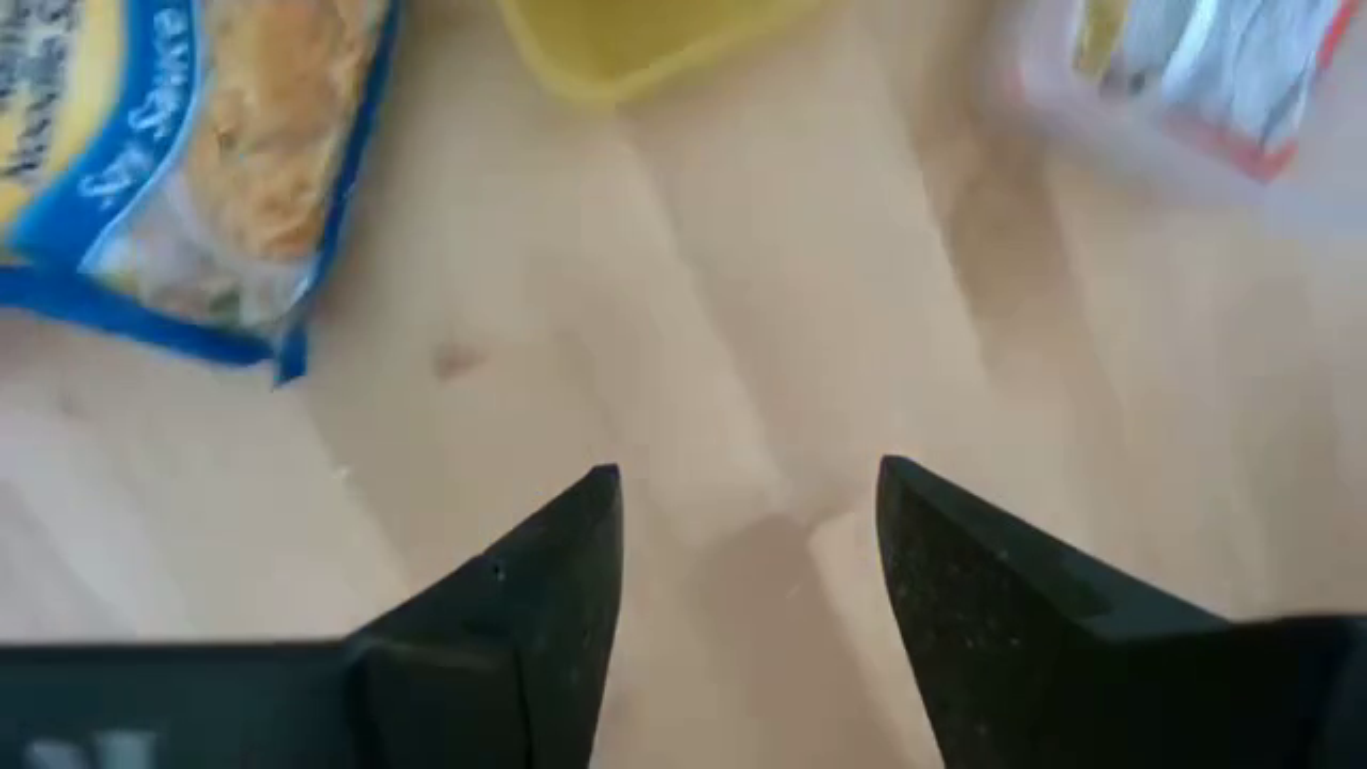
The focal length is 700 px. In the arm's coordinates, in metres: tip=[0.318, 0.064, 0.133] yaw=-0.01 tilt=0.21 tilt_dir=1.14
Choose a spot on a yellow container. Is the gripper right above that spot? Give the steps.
Yellow container: at (605, 45)
Going straight down, the gripper lands at: (680, 372)
Offset right in the picture ≈ -0.025 m
Offset up in the picture ≈ 0.109 m
Picture right, in the arm's axes = (cos(yaw), sin(yaw)) = (cos(-0.01), sin(-0.01)) = (1.000, -0.010)
Picture up, in the arm's axes = (-sin(yaw), cos(yaw)) = (0.010, 1.000)
Move = offset right × picture right + offset up × picture up = -0.025 × (1.000, -0.010) + 0.109 × (0.010, 1.000) = (-0.024, 0.109) m
New position = tip + move = (0.318, 0.064) + (-0.024, 0.109) = (0.294, 0.173) m
Distance to move = √((-0.024)² + 0.109²) = 0.112 m
Lined up (within 0.02 m)? 0.112 ≥ 0.02, so no
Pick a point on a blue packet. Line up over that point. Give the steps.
Blue packet: at (186, 105)
Going straight down, the gripper lands at: (680, 372)
Offset right in the picture ≈ -0.136 m
Offset up in the picture ≈ 0.080 m
Picture right, in the arm's axes = (cos(yaw), sin(yaw)) = (cos(-0.01), sin(-0.01)) = (1.000, -0.010)
Picture up, in the arm's axes = (-sin(yaw), cos(yaw)) = (0.010, 1.000)
Move = offset right × picture right + offset up × picture up = -0.136 × (1.000, -0.010) + 0.080 × (0.010, 1.000) = (-0.135, 0.081) m
New position = tip + move = (0.318, 0.064) + (-0.135, 0.081) = (0.183, 0.145) m
Distance to move = √((-0.135)² + 0.081²) = 0.157 m
Lined up already (within 0.02 m)? 0.157 ≥ 0.02, so no
